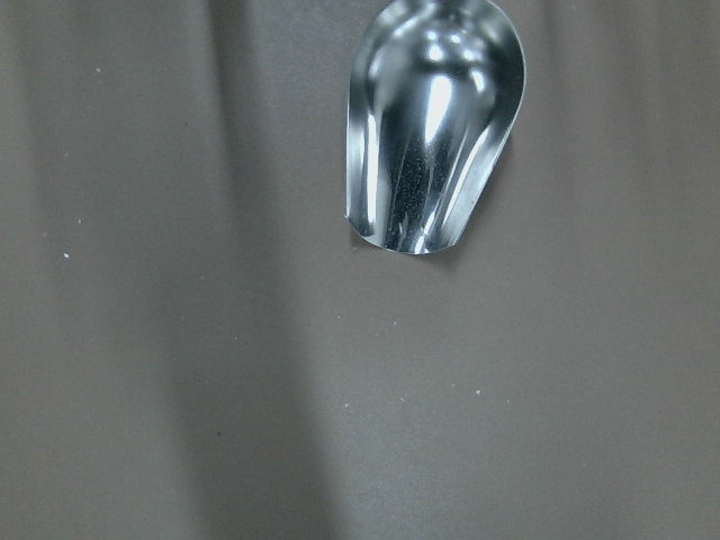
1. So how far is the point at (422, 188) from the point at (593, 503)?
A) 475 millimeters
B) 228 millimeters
B) 228 millimeters
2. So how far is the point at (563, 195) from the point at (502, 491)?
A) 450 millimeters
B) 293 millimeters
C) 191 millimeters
C) 191 millimeters
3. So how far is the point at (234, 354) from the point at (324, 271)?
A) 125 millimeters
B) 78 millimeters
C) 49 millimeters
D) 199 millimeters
B) 78 millimeters
